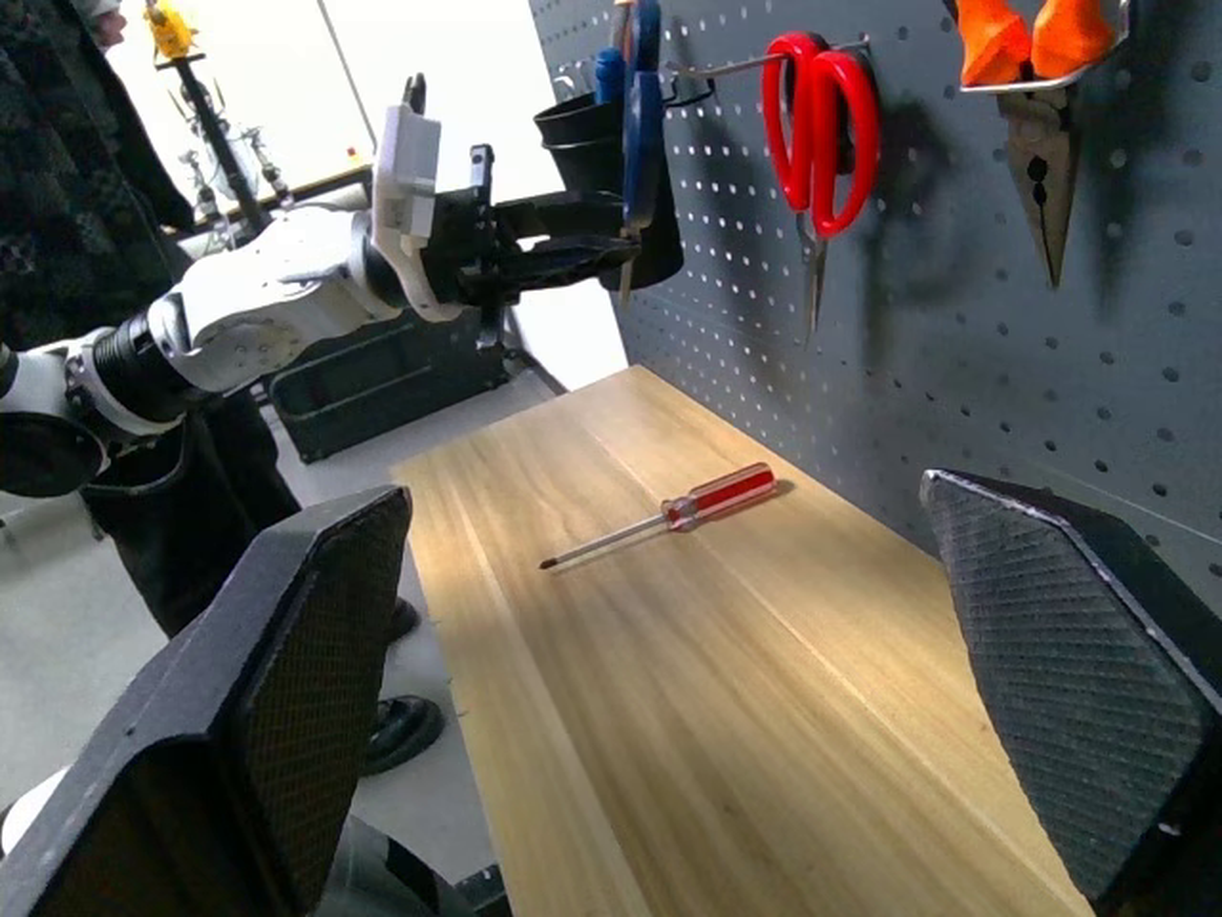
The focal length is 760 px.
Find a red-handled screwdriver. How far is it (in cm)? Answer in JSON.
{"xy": [749, 486], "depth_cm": 55.5}
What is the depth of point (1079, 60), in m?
0.219
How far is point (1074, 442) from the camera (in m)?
0.329
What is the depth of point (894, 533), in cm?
47.2
